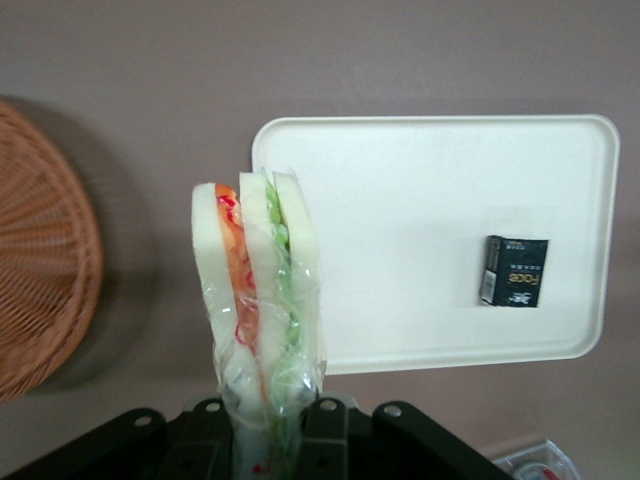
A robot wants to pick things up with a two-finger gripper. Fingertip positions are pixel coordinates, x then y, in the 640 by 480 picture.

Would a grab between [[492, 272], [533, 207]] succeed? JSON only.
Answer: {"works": false, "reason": "finger_hits_object"}

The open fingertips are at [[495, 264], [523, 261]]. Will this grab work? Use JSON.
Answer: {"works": false, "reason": "too_narrow"}

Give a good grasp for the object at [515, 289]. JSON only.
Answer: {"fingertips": [[521, 228], [523, 309]]}

